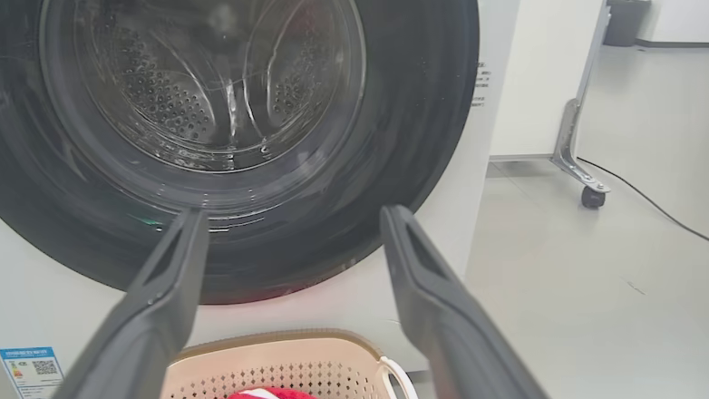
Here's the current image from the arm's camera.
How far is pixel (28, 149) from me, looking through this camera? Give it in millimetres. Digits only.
354
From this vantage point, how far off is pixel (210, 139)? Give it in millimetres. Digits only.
437
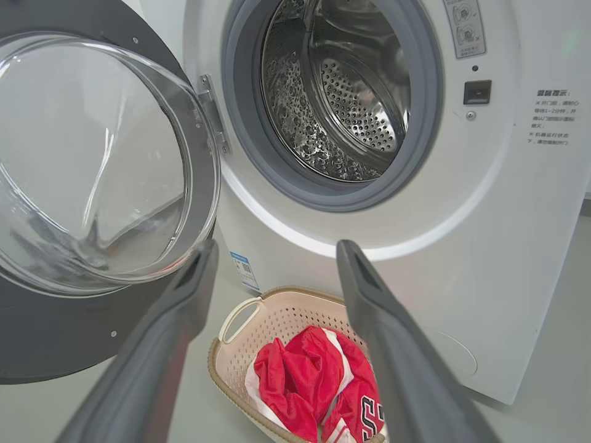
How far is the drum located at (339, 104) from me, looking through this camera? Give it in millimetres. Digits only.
825
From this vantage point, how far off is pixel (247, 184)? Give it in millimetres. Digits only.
586
